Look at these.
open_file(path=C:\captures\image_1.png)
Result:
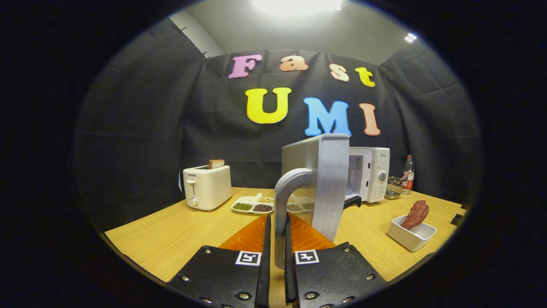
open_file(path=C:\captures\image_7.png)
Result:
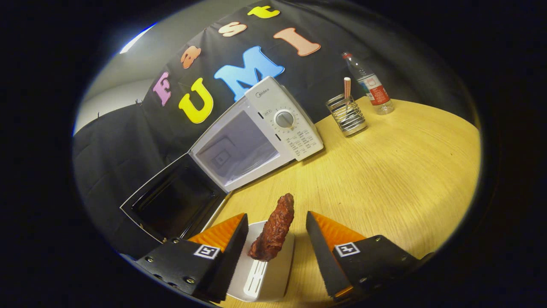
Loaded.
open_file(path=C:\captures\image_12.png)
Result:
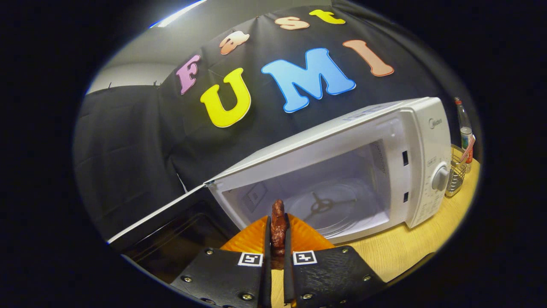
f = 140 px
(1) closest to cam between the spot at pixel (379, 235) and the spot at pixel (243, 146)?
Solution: spot at pixel (379, 235)
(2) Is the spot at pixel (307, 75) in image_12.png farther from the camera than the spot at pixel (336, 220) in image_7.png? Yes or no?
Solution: yes
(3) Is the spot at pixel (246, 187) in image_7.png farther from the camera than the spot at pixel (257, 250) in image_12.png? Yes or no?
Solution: yes
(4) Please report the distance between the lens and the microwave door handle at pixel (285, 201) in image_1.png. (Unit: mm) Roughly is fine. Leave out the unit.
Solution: 118
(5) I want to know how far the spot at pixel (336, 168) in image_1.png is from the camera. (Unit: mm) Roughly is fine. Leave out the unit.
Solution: 113
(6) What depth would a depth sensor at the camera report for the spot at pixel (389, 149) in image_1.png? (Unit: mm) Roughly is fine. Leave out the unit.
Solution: 382
